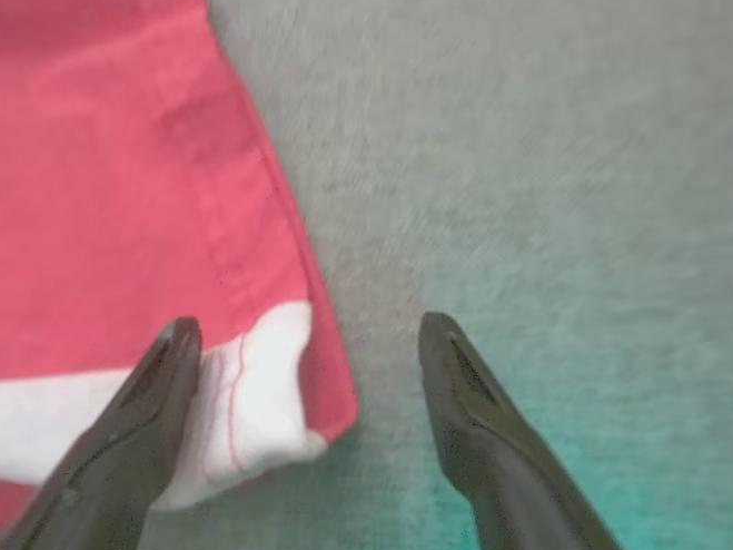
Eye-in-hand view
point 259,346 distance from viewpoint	4 in
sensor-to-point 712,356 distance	4 in
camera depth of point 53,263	5 in
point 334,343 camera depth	4 in
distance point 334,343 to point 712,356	3 in
